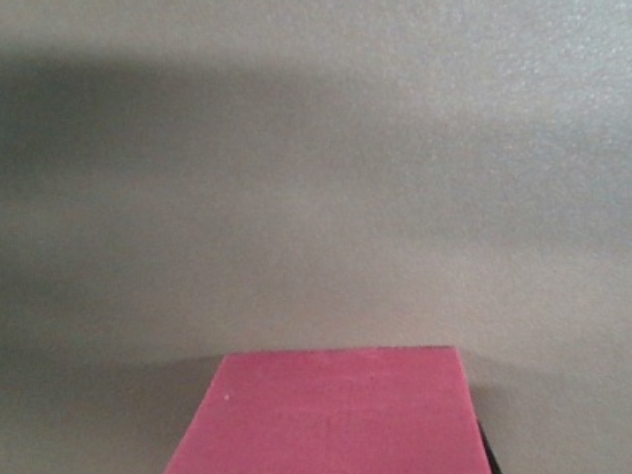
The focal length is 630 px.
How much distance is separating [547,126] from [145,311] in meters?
0.109

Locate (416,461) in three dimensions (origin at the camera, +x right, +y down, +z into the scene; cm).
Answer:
(1.8, 4.1, 11.2)

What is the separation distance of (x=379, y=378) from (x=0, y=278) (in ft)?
0.322

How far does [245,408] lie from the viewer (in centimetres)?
13.6

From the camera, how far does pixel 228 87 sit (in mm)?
146

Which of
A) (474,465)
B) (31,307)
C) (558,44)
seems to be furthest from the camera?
(31,307)

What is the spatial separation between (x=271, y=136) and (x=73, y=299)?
6.6cm

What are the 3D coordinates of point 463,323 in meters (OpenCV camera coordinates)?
(0.038, 0.022, 0.157)

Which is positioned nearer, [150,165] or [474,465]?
[474,465]

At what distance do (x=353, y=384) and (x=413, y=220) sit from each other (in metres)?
0.041

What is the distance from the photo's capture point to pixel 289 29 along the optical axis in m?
0.141

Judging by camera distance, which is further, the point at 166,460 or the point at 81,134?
the point at 166,460

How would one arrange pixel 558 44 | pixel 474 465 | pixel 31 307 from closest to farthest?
pixel 474 465, pixel 558 44, pixel 31 307

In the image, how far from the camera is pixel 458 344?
6.24 inches

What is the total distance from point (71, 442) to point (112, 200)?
0.227 feet

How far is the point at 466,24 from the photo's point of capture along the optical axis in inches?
5.41

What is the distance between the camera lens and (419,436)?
0.394 feet

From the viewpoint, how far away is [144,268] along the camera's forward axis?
0.160m

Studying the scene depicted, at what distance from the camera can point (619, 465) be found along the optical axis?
16.5 centimetres

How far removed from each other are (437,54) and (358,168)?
0.106ft

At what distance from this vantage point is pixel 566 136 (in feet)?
0.466

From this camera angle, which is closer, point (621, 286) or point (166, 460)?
point (621, 286)

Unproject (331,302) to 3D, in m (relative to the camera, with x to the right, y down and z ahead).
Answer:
(0.004, 0.016, 0.158)
